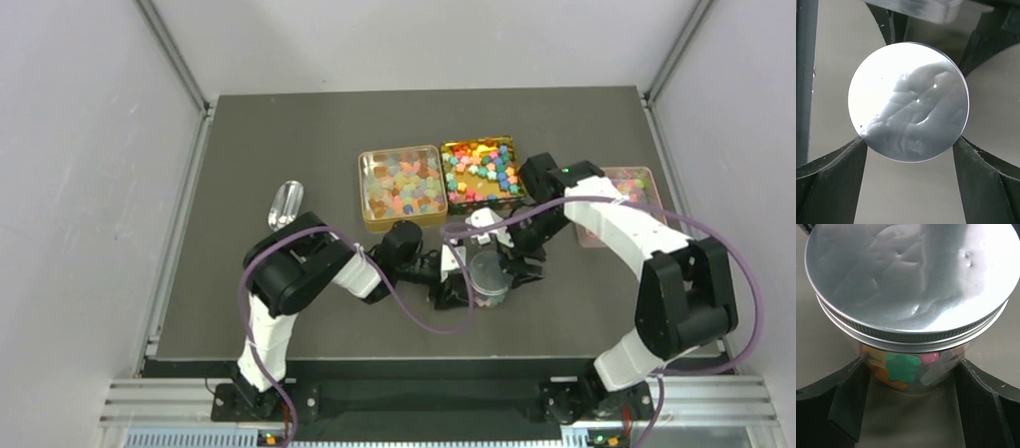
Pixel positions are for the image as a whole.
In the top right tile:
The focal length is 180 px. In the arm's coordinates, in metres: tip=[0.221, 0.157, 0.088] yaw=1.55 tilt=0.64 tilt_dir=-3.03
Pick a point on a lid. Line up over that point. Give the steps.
Lid: at (909, 100)
Where the gripper would land: (909, 138)
Error right in the image: about 0.002 m
Error up in the image: about 0.034 m
Image right, in the arm's axes = (cos(yaw), sin(yaw)) = (cos(1.55), sin(1.55)) = (0.021, 1.000)
Image up, in the arm's axes = (-sin(yaw), cos(yaw)) = (-1.000, 0.021)
Move = error right * image right + error up * image up = 0.002 * (0.021, 1.000) + 0.034 * (-1.000, 0.021) = (-0.034, 0.003) m
Target = tip + move = (0.221, 0.157) + (-0.034, 0.003) = (0.187, 0.160) m
Length of the move = sqrt((-0.034)^2 + 0.003^2) = 0.034 m
Lined up before the move (within 0.02 m)? 0.034 >= 0.02, so no
